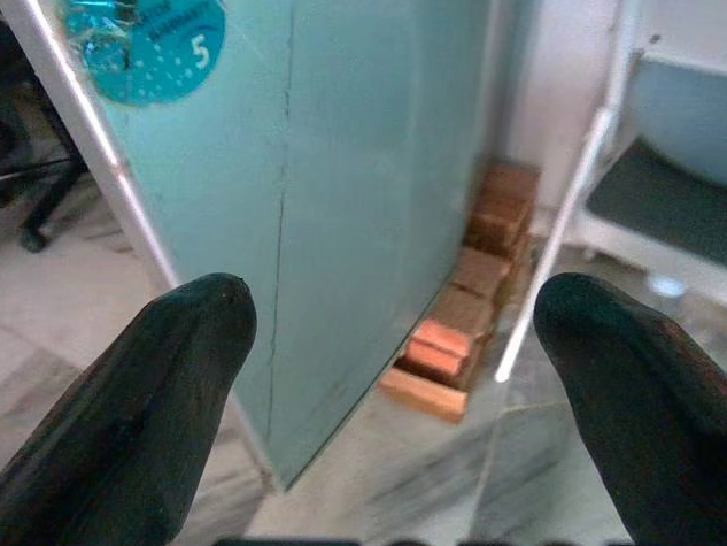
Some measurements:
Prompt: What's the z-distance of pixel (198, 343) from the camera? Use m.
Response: 0.075 meters.

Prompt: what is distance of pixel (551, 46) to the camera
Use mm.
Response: 833 millimeters.

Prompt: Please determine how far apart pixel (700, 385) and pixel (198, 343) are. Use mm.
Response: 73 millimeters.

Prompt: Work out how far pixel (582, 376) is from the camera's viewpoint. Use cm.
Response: 8.5 centimeters.

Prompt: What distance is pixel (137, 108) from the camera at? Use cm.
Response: 19.8 centimeters.

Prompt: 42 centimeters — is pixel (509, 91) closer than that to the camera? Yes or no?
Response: No.

